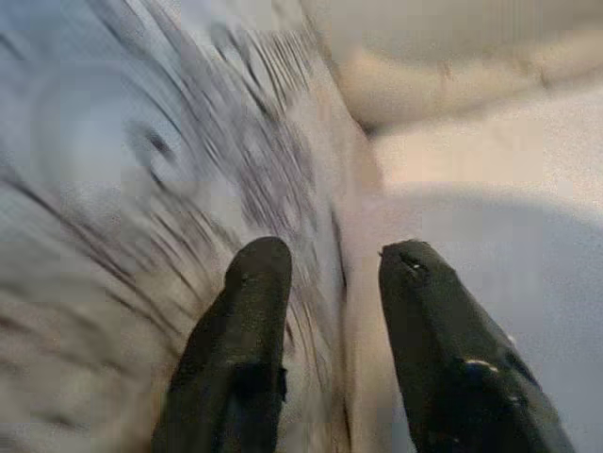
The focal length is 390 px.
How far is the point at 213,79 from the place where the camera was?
0.159 m

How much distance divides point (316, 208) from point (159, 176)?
15.6cm

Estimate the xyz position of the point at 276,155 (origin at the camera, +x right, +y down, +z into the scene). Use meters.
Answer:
(-0.014, -0.040, 0.213)

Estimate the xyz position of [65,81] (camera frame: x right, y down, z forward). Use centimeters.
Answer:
(-5.2, -3.2, 8.5)

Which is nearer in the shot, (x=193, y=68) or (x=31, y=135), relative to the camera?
(x=31, y=135)

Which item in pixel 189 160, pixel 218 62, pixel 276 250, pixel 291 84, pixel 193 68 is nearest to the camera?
pixel 276 250

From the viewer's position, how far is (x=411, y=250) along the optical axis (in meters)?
0.089

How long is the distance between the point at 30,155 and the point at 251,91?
15.0cm

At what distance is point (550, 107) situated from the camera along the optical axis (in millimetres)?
824

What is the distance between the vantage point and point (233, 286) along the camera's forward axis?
8.0 centimetres

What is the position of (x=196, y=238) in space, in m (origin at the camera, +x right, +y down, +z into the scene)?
(-0.029, 0.002, 0.109)

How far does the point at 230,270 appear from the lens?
0.086 m

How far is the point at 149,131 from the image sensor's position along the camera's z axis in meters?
0.105

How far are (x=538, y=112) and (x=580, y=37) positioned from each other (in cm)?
29.3

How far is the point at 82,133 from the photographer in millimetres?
85

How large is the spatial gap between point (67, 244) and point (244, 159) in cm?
9.9

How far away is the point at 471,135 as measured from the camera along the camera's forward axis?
805 mm

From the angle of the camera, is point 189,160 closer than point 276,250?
No

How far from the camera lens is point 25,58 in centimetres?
7.9

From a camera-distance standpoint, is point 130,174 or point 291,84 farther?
point 291,84

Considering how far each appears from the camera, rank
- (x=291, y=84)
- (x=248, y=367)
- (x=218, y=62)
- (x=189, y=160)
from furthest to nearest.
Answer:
(x=291, y=84), (x=218, y=62), (x=189, y=160), (x=248, y=367)

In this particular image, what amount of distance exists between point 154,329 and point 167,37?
98 mm

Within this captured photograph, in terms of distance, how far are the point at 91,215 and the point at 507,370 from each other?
81 mm
